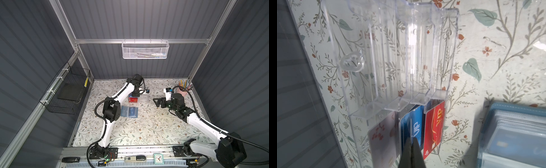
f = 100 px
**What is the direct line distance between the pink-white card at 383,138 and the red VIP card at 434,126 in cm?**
about 7.7 centimetres

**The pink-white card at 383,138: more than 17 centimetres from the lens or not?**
no

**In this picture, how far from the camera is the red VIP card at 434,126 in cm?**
about 15.7 centimetres

